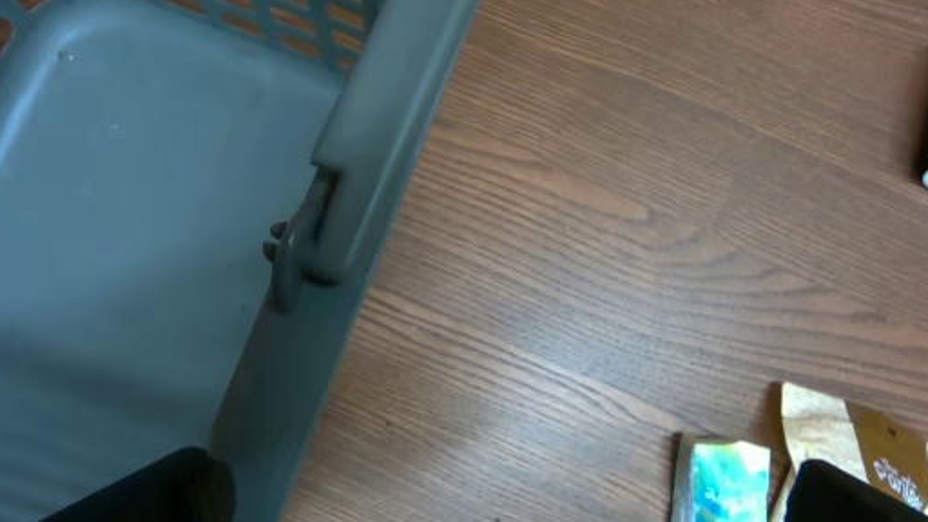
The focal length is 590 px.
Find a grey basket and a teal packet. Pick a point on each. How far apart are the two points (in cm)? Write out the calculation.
Grey basket: pixel (178, 100), depth ~ 34.9 cm
Teal packet: pixel (722, 468), depth ~ 35.4 cm
Difference across the image ~ 39.4 cm
Depth difference = 35.4 - 34.9 = 0.5 cm
Total distance = sqrt(difference across the image**2 + depth difference**2) = sqrt(39.4**2 + 0.5**2) = 39.4 cm
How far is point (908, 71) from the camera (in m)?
0.444
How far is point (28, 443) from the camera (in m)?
0.316
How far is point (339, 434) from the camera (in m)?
0.363
